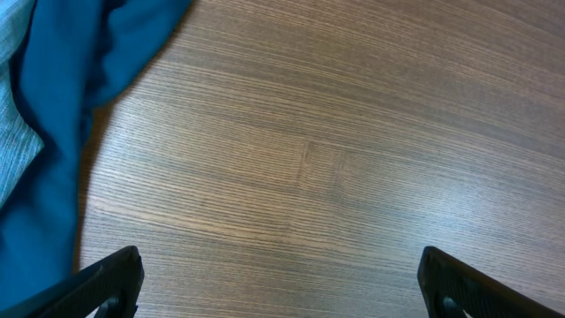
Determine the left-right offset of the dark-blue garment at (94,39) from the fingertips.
Left by 136 mm.
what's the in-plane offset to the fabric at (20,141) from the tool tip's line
Left by 169 mm / up by 2 mm.
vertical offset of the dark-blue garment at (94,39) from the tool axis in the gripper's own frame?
Up by 60 mm.
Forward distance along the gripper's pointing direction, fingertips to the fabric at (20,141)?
98 mm.
